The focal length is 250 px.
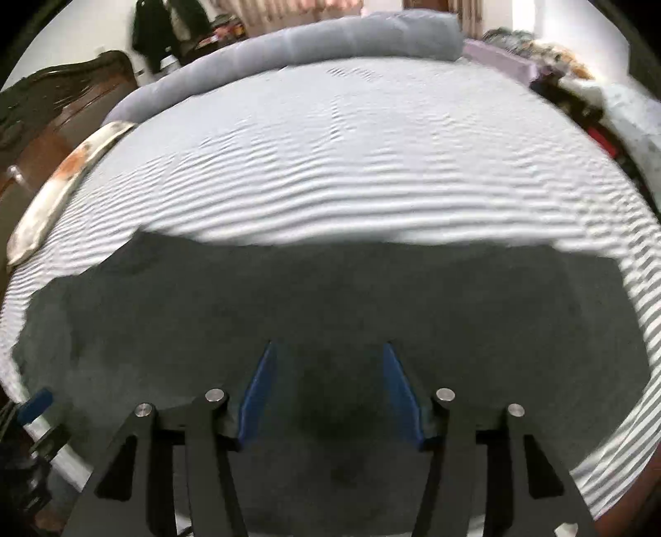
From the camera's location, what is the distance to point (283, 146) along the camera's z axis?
0.274 meters

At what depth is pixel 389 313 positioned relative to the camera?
0.479 ft

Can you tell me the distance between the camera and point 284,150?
0.268 metres

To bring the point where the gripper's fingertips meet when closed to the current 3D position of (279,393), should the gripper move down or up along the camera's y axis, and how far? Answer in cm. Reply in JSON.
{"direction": "down", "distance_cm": 2.7}

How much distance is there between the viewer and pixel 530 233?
166 millimetres

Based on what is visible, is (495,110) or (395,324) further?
(495,110)

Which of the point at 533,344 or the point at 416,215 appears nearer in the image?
the point at 533,344

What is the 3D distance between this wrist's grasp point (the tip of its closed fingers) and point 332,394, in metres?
0.025

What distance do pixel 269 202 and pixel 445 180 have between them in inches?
6.53

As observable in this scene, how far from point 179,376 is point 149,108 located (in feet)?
3.557

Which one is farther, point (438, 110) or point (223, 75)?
point (223, 75)

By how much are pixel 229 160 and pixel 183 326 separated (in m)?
0.222

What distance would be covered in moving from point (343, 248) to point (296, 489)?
15.6 centimetres

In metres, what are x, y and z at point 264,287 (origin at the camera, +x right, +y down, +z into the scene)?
(-0.043, 0.005, 0.166)

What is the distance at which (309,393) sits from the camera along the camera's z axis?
0.127 metres

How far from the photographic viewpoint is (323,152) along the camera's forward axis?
25.3cm

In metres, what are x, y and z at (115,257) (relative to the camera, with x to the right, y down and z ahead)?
(-0.234, -0.024, 0.205)

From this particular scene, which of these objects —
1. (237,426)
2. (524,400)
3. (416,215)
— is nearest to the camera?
(237,426)

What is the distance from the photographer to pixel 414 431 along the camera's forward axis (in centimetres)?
6.3

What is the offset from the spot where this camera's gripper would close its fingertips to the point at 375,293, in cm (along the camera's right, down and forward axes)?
(2.8, -2.8, 2.5)

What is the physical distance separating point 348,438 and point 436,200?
190mm

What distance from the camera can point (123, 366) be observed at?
14.3 centimetres

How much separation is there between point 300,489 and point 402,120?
15.57 inches

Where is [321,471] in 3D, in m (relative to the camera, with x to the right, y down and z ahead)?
(-0.003, 0.100, 0.104)

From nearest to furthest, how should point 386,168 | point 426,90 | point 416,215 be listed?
1. point 416,215
2. point 386,168
3. point 426,90

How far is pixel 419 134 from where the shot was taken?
0.262m

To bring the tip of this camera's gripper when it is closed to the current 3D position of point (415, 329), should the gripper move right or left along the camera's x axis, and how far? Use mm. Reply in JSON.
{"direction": "right", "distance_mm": 49}
